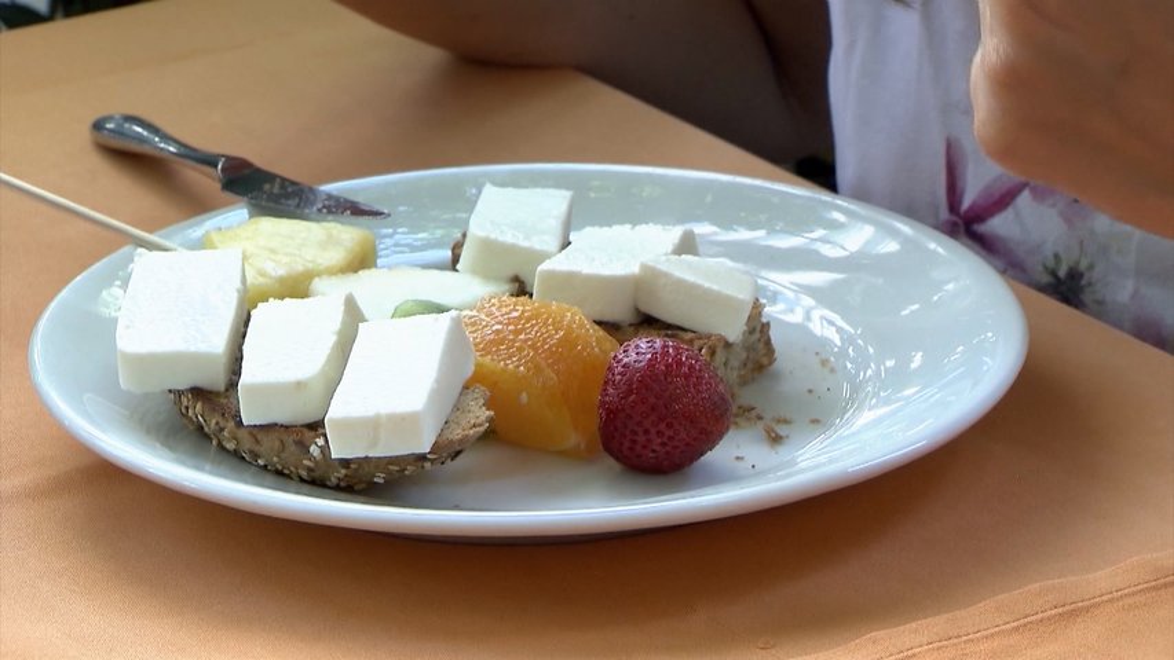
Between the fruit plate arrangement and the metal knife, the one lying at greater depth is the metal knife.
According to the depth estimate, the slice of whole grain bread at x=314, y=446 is 53.4 centimeters from the camera.
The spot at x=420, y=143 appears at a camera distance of 77.9 centimeters.
